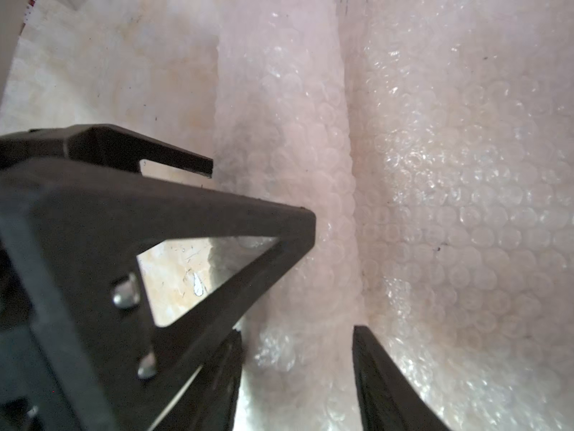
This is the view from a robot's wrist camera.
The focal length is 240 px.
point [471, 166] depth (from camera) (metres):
0.123
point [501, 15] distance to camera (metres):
0.123
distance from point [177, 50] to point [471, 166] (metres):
0.243
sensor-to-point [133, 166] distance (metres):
0.131
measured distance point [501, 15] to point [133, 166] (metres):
0.209
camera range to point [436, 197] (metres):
0.128
